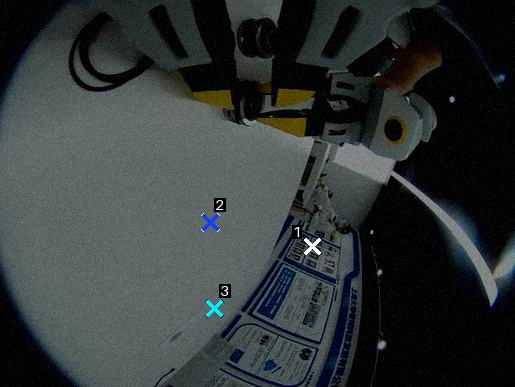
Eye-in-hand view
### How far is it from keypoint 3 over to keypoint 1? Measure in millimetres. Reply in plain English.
Around 3180 mm.

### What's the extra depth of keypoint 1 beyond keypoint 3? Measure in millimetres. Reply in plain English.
Depth difference is 2785 mm.

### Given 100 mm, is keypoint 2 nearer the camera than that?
no

